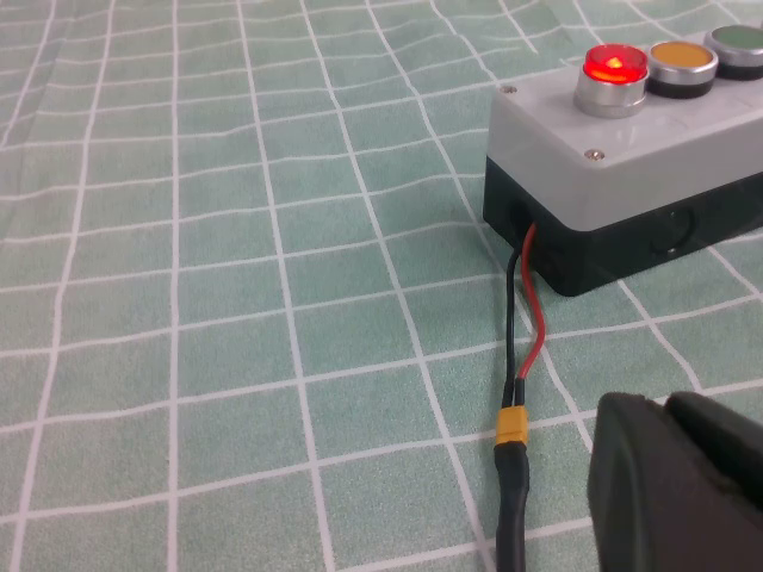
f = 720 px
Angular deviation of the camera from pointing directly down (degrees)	47 degrees
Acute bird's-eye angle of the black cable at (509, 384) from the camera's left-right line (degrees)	81 degrees
